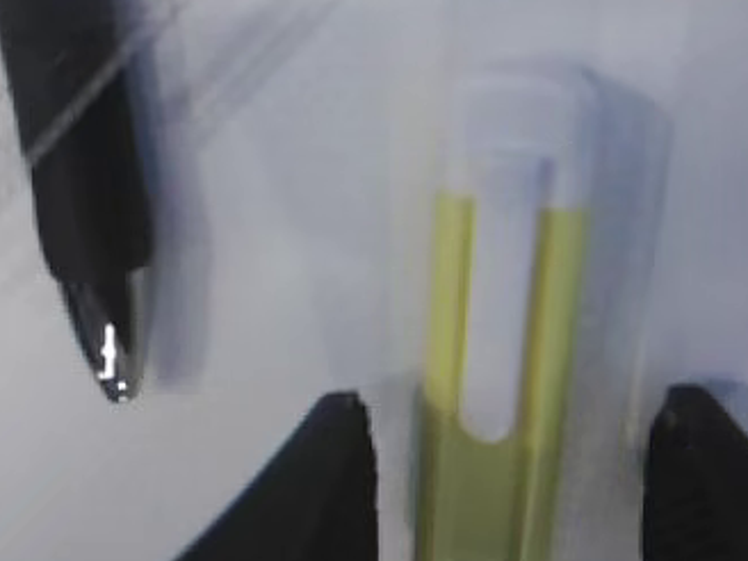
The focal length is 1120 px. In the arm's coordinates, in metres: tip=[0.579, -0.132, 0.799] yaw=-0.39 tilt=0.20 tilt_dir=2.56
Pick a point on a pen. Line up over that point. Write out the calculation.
Pen: at (62, 94)
Going straight down, the gripper lands at: (501, 420)
Offset right in the image ≈ -0.045 m
Offset up in the image ≈ 0.034 m
Image right, in the arm's axes = (cos(yaw), sin(yaw)) = (cos(-0.39), sin(-0.39)) = (0.925, -0.380)
Image up, in the arm's axes = (-sin(yaw), cos(yaw)) = (0.380, 0.925)
Move = offset right × image right + offset up × image up = -0.045 × (0.925, -0.380) + 0.034 × (0.380, 0.925) = (-0.029, 0.049) m
Goal = tip + move = (0.579, -0.132) + (-0.029, 0.049) = (0.550, -0.083) m
Distance to move = √((-0.029)² + 0.049²) = 0.057 m
Already lined up (within 0.02 m)? 0.057 ≥ 0.02, so no
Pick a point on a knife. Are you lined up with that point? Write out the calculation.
Knife: at (505, 297)
Going straight down, the gripper lands at: (501, 420)
Offset right in the image ≈ 0.001 m
Offset up in the image ≈ 0.018 m
Image right, in the arm's axes = (cos(yaw), sin(yaw)) = (cos(-0.39), sin(-0.39)) = (0.925, -0.380)
Image up, in the arm's axes = (-sin(yaw), cos(yaw)) = (0.380, 0.925)
Move = offset right × image right + offset up × image up = 0.001 × (0.925, -0.380) + 0.018 × (0.380, 0.925) = (0.008, 0.016) m
Goal = tip + move = (0.579, -0.132) + (0.008, 0.016) = (0.587, -0.116) m
Distance to move = √(0.008² + 0.016²) = 0.018 m
Lined up (within 0.02 m)? 0.018 < 0.02, so yes
